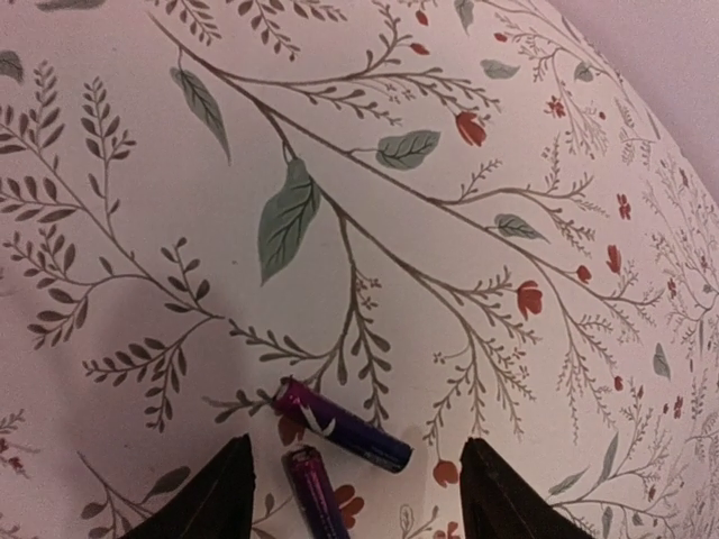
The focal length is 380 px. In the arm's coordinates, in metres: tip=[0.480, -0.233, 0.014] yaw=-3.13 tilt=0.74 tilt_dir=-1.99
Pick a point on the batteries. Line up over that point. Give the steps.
Batteries: at (343, 427)
Going straight down, the gripper lands at: (349, 452)
Gap right in the image ≈ -0.002 m
Gap up in the image ≈ 0.009 m
Image right, in the arm's axes = (cos(yaw), sin(yaw)) = (cos(-3.13), sin(-3.13)) = (-1.000, -0.012)
Image up, in the arm's axes = (-sin(yaw), cos(yaw)) = (0.012, -1.000)
Move = gap right * image right + gap up * image up = -0.002 * (-1.000, -0.012) + 0.009 * (0.012, -1.000) = (0.002, -0.009) m
New position = tip + move = (0.480, -0.233) + (0.002, -0.009) = (0.482, -0.242) m
Length of the move = sqrt(0.002^2 + (-0.009)^2) = 0.009 m
Lined up to begin with (within 0.02 m)? 0.009 < 0.02, so yes
